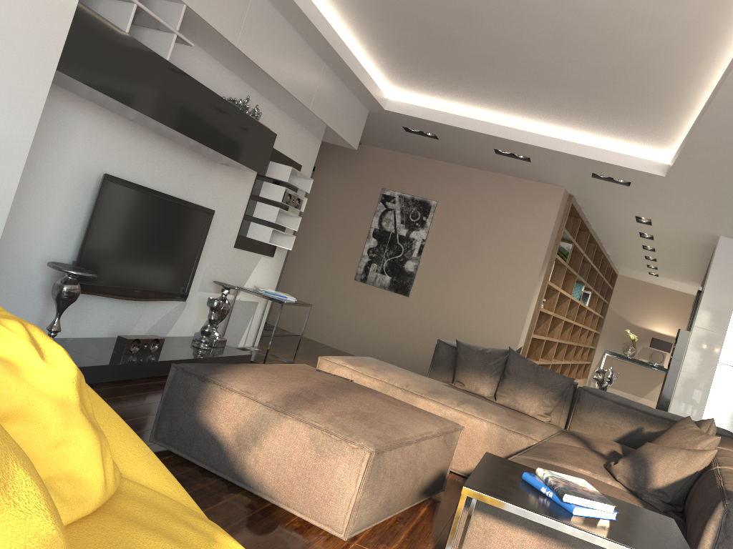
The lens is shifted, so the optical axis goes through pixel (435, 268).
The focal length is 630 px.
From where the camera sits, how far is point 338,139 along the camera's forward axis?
5.85m

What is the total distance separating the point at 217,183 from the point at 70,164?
1.37 m

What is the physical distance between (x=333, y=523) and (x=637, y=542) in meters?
1.22

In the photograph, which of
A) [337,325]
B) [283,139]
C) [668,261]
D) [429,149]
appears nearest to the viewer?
[283,139]

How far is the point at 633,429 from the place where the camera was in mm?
4012

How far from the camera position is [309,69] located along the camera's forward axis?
4801 millimetres

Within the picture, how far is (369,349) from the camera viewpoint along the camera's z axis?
7.42m

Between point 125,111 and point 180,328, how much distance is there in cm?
195

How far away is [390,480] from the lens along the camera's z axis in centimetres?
251

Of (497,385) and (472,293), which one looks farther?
(472,293)

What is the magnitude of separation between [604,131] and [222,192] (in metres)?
3.11

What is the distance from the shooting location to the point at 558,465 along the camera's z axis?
2.87m

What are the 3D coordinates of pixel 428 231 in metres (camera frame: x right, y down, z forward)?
(-0.09, -0.42, 7.33)

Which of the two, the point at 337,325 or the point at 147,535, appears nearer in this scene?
the point at 147,535

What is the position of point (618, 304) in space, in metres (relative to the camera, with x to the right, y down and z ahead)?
(3.92, 0.78, 13.48)

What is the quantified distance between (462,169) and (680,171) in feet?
9.32

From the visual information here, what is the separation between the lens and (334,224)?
783 cm

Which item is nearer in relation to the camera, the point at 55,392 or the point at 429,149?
the point at 55,392

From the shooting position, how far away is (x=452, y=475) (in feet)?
12.2

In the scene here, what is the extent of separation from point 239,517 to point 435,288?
500cm

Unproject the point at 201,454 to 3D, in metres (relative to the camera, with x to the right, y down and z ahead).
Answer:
(-0.97, 0.78, 2.62)

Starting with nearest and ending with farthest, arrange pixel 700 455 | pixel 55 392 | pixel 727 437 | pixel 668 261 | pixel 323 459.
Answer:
pixel 55 392, pixel 323 459, pixel 700 455, pixel 727 437, pixel 668 261

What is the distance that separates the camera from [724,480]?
2314 mm
